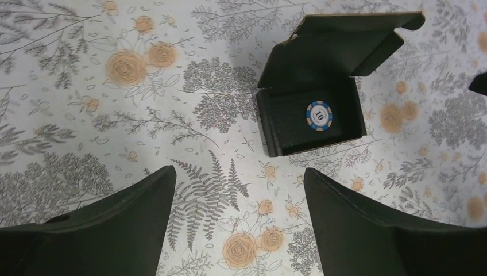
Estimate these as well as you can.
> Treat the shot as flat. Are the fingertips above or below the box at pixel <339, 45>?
below
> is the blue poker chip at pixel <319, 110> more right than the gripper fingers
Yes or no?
yes
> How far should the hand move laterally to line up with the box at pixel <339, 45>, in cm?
9.5 centimeters to the right
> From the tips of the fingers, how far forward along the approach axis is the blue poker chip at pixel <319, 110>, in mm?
157 millimeters
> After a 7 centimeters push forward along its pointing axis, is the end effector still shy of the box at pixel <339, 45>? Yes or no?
yes
